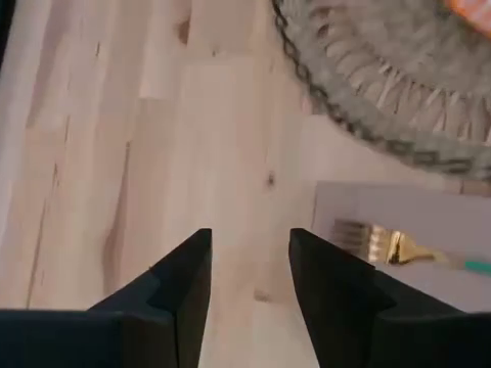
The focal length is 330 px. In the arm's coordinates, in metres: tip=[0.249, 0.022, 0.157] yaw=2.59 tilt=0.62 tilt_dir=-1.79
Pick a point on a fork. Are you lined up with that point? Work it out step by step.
Fork: at (425, 254)
Spot straight below the gripper: (282, 256)
Error right in the picture: about 0.103 m
Error up in the picture: about 0.001 m
Picture right, in the arm's axes = (cos(yaw), sin(yaw)) = (cos(2.59), sin(2.59)) = (-0.852, 0.524)
Picture up, in the arm's axes = (-sin(yaw), cos(yaw)) = (-0.524, -0.852)
Move = error right * picture right + error up * picture up = 0.103 * (-0.852, 0.524) + 0.001 * (-0.524, -0.852) = (-0.088, 0.053) m
Goal = tip + move = (0.249, 0.022) + (-0.088, 0.053) = (0.161, 0.075) m
Distance to move = sqrt((-0.088)^2 + 0.053^2) = 0.103 m
Lined up (within 0.02 m)? 0.103 >= 0.02, so no
